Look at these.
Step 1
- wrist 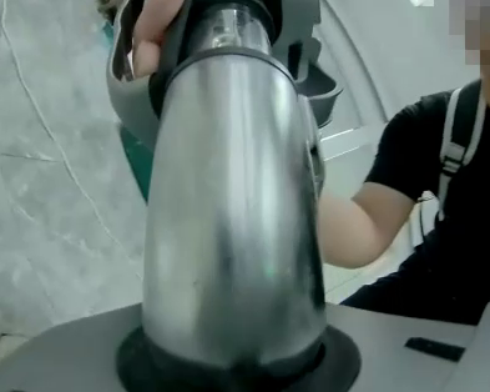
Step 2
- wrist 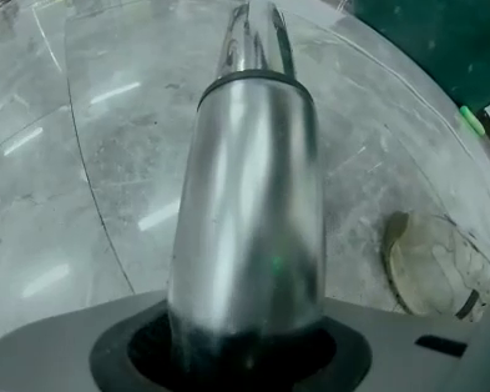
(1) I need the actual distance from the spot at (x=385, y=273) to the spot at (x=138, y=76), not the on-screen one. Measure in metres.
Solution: 0.382 meters
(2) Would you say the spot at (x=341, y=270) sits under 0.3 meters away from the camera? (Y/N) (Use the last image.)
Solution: Y
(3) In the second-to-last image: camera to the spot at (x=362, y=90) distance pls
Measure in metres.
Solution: 2.207 meters
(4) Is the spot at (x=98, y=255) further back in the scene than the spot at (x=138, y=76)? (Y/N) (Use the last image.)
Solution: N
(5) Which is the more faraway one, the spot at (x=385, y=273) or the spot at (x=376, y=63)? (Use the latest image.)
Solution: the spot at (x=376, y=63)
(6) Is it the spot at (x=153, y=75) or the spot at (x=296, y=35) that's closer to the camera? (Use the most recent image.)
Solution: the spot at (x=153, y=75)
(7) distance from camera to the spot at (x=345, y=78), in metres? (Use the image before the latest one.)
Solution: 2.252 meters
